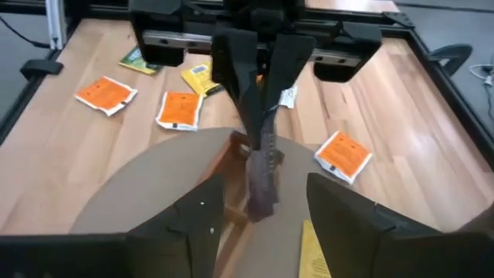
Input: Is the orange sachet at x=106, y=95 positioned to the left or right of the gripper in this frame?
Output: That's left.
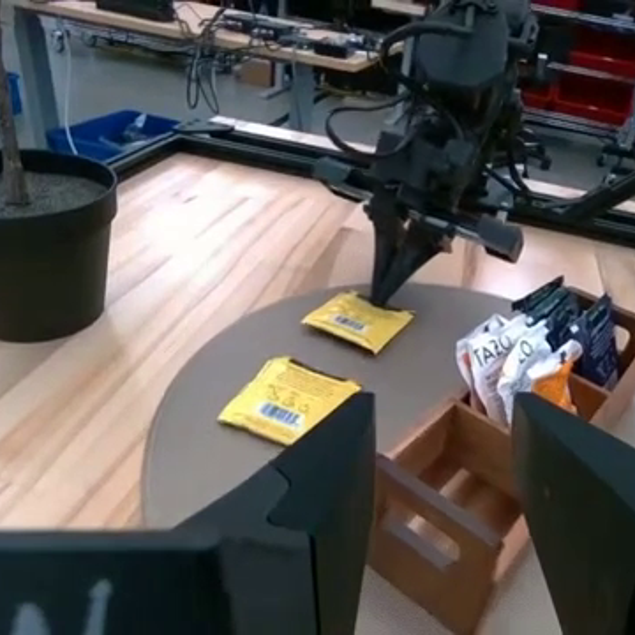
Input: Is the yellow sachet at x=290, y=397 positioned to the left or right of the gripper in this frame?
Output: That's left.
